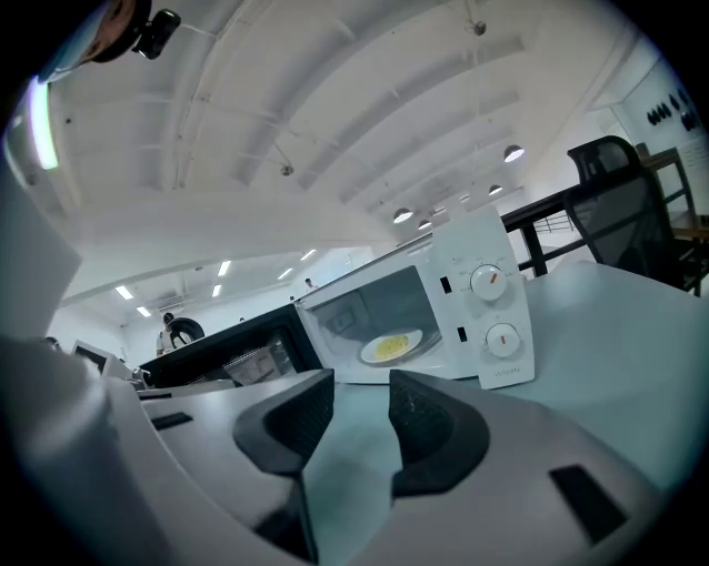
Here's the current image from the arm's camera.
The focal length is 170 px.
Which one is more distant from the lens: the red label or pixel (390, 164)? I don't see the red label anywhere in the frame.
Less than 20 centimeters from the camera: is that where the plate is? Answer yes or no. no
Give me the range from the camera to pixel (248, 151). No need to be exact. approx. 204 centimeters
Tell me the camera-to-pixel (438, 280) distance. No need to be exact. approx. 22 centimeters
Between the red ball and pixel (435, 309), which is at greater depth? I can't see the red ball here.
